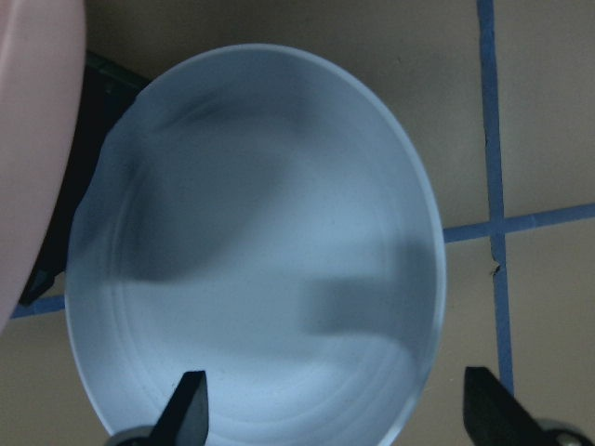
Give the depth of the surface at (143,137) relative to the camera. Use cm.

21.2 centimeters

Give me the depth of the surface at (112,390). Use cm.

21.8 centimeters

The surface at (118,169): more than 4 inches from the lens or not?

yes

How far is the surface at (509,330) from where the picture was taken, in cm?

29.2 centimeters

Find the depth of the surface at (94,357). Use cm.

21.8 centimeters

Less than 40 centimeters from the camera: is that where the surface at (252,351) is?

yes

